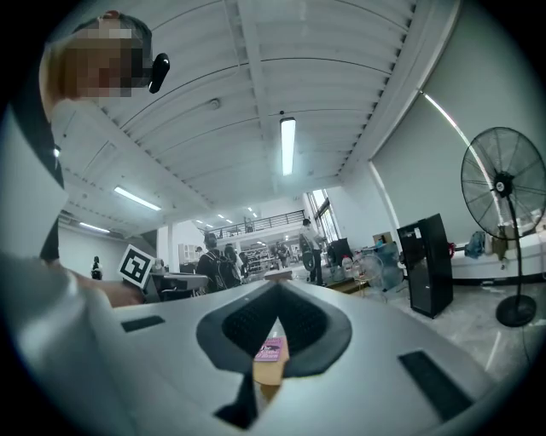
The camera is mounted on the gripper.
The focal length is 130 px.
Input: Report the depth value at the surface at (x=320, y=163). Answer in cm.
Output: Estimated at 282.7 cm.
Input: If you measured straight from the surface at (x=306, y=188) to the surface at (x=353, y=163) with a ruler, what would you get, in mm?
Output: About 1386 mm, straight-line.
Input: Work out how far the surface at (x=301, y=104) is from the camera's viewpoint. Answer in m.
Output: Estimated at 1.407 m.
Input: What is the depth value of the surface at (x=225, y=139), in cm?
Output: Around 171.7 cm.
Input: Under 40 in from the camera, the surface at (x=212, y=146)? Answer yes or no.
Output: no
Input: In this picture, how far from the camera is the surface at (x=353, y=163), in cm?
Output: Estimated at 267.5 cm.
